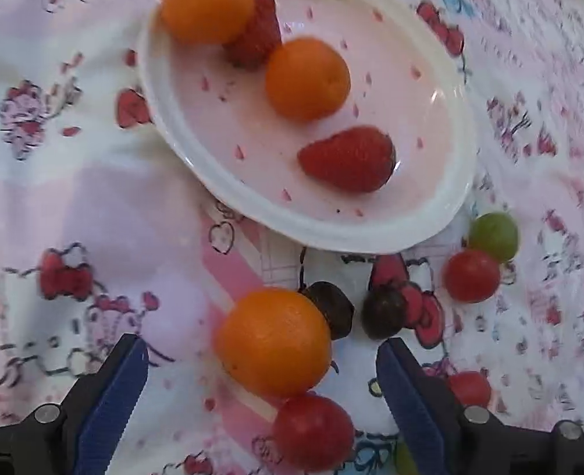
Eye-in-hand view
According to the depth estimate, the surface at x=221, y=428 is 0.13 m from the camera.
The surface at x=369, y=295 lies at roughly 0.17 m from the camera.
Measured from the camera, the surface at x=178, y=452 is 0.12 m away.
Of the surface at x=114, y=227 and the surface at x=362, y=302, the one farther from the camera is the surface at x=362, y=302.
